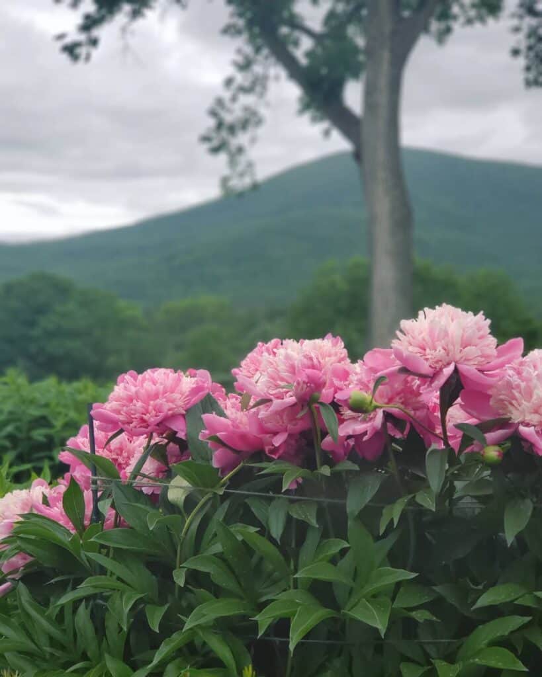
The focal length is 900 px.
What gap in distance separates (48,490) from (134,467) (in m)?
0.41

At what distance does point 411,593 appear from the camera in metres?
1.94

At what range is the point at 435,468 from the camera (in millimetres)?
1854

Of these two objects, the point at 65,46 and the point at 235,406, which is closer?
the point at 235,406

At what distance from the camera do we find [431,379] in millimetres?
1958

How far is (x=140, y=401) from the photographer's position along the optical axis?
2.21 m

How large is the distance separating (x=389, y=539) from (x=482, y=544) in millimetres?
233

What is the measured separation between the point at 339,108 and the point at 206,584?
42.7 feet

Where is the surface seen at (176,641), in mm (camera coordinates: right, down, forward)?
(-207, 665, 1972)

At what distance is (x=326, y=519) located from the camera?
206 centimetres

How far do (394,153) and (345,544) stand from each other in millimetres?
11512

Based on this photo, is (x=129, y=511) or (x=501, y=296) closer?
(x=129, y=511)

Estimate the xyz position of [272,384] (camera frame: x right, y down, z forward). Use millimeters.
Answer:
(3, 104, 2041)

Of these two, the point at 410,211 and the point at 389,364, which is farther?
the point at 410,211

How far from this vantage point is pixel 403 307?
12.6m

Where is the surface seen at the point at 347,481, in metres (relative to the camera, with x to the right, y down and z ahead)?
(0.18, 0.33, 2.07)

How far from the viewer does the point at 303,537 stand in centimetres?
211

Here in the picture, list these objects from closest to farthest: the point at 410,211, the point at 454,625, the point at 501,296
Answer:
the point at 454,625 → the point at 410,211 → the point at 501,296

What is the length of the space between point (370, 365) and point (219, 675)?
0.75 m

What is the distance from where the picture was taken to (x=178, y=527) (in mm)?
2084

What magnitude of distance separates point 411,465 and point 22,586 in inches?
40.2

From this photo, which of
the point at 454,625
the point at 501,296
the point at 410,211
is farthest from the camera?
the point at 501,296

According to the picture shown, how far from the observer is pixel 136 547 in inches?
82.2
